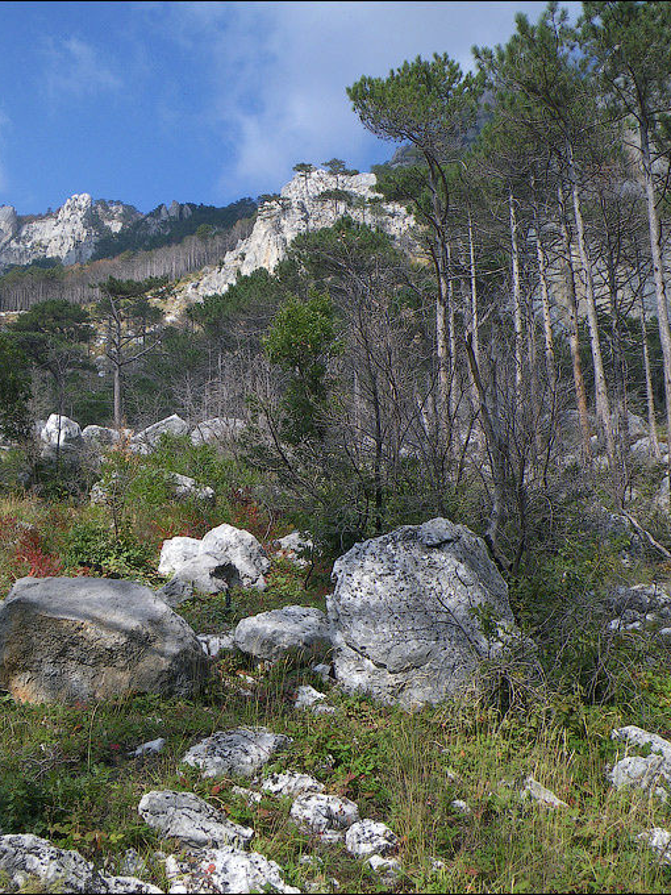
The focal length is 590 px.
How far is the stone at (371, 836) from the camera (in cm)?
324.4
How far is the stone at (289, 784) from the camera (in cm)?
375.4
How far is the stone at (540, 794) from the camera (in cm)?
356.2
